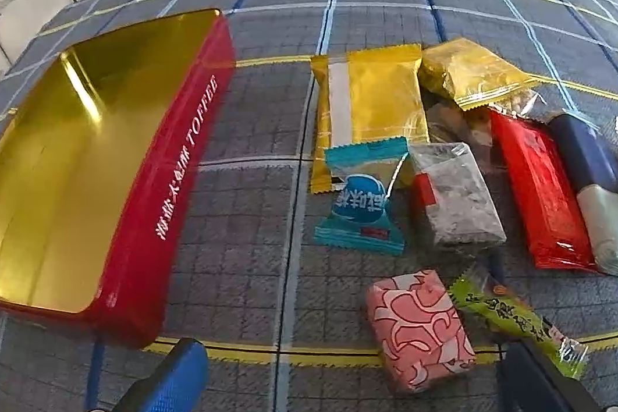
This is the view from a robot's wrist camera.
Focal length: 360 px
Between the pink patterned packet at (412, 315) and the green strip packet at (474, 292), the one more in the foreground is the pink patterned packet.
Measured across, the pink patterned packet at (412, 315) comes to 34 millimeters.
A string stretched from the pink patterned packet at (412, 315) to the green strip packet at (474, 292) would measure 41 millimeters.
